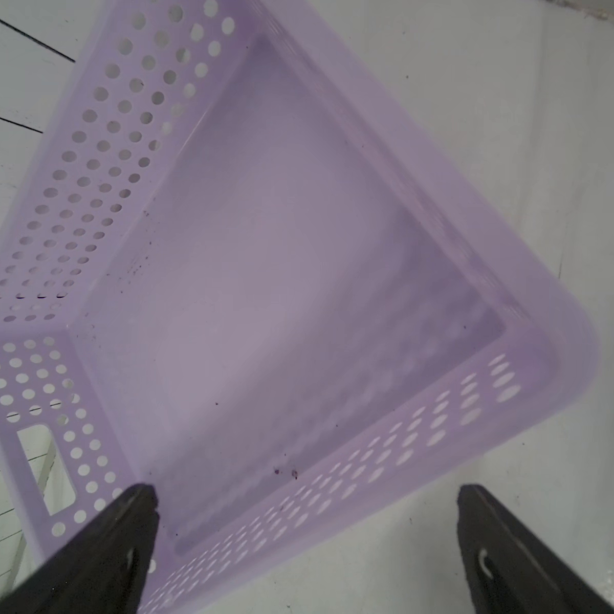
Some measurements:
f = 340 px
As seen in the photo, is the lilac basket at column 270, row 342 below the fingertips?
No.
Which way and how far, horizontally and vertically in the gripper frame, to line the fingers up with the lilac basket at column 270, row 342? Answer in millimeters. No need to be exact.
27 mm to the left / 37 mm down.
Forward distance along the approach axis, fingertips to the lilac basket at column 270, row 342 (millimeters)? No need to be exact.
138 mm.
